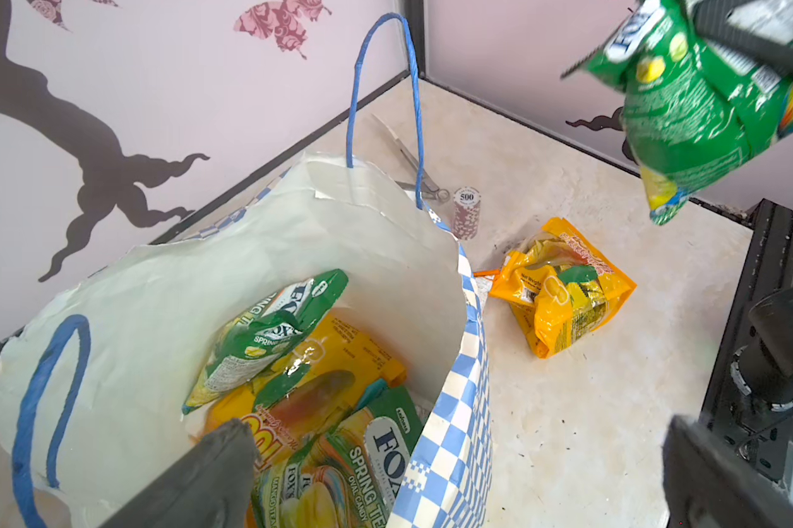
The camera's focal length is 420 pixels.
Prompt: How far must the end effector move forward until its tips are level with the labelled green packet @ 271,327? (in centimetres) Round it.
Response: roughly 22 cm

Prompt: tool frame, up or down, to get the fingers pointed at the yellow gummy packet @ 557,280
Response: down

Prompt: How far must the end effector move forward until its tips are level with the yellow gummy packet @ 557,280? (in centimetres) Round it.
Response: roughly 34 cm

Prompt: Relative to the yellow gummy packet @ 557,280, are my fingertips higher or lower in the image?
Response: lower

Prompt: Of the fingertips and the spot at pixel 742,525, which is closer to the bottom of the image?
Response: the spot at pixel 742,525

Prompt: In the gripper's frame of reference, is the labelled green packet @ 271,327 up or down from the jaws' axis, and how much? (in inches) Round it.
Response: 7 in down

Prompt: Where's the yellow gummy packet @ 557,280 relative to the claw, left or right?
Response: right

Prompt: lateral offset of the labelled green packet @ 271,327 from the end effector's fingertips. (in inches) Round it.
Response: 6 in left

